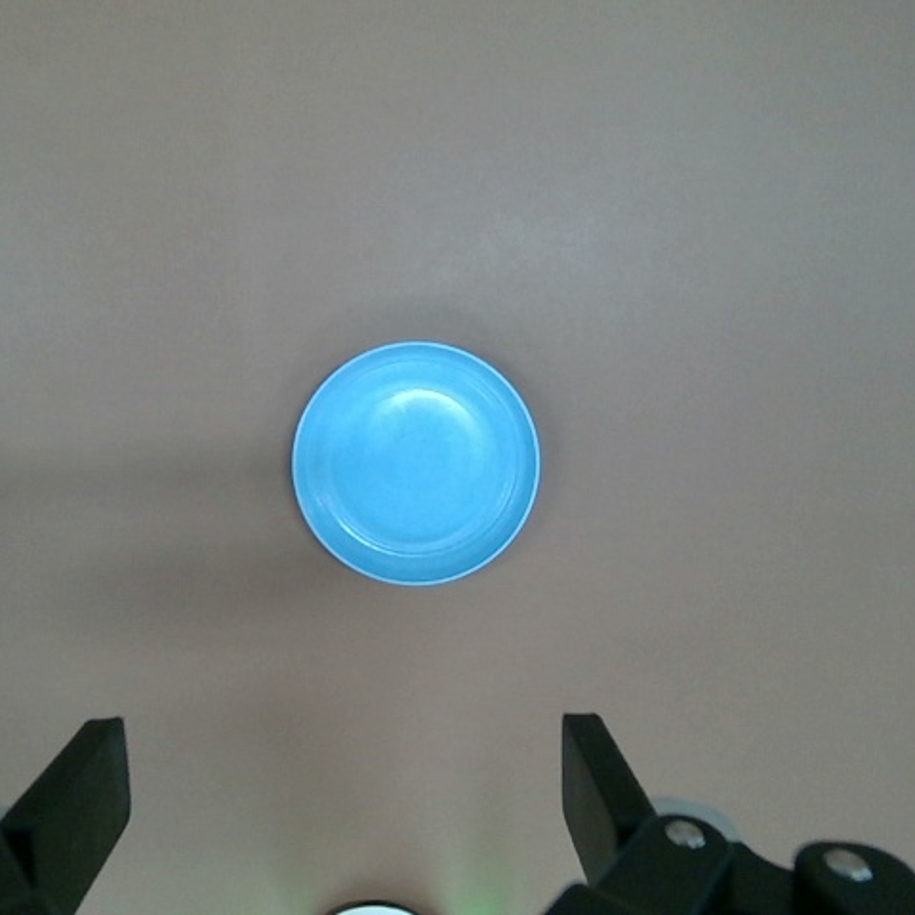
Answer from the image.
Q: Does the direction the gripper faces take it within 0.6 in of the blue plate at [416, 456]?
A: No
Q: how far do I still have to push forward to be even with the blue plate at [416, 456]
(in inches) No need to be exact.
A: Around 18 in
